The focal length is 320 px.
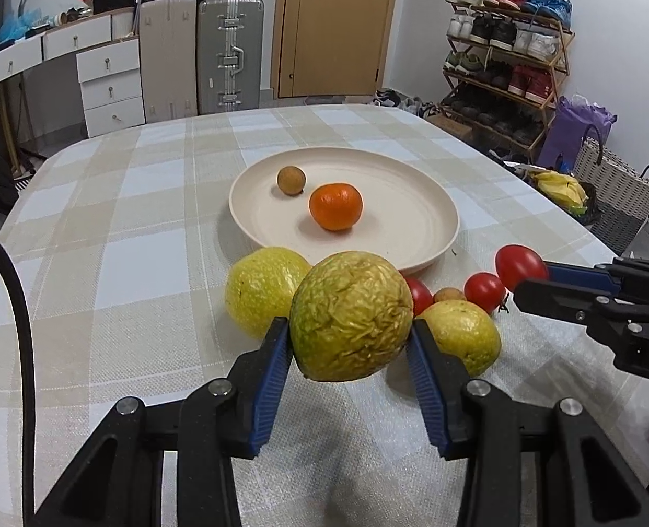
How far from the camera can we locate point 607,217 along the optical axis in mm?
882

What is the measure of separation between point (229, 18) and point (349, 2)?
5.949 ft

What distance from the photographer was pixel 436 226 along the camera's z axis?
1.044 feet

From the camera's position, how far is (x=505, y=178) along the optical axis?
18.87 inches

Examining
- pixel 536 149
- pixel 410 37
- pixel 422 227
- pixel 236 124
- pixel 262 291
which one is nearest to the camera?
pixel 262 291

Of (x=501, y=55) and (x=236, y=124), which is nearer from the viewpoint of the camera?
(x=236, y=124)

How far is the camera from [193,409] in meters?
0.069

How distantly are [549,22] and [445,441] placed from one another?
224.7cm

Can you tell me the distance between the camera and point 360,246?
30.2 centimetres

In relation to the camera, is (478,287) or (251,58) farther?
(251,58)

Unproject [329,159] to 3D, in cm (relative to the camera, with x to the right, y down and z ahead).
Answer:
(0.5, -13.7, 40.7)

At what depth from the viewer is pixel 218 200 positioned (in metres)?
0.352

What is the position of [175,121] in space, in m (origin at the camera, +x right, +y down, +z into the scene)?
(-0.306, -0.278, 0.552)

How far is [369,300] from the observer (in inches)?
4.33

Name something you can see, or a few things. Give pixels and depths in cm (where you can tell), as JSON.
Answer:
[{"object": "cream plate", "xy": [400, 249], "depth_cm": 29.9}, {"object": "wrinkled yellow-green fruit", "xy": [351, 316], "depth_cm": 10.8}, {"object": "shoe rack", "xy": [510, 56]}, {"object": "door", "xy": [337, 4], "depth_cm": 249.7}, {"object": "checked beige cloth", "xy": [138, 249], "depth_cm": 27.8}, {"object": "small brown fruit", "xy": [290, 180], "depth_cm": 34.5}]

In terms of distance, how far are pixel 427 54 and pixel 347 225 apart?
3275 millimetres

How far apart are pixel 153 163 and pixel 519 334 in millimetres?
500

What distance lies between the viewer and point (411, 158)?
48.5cm
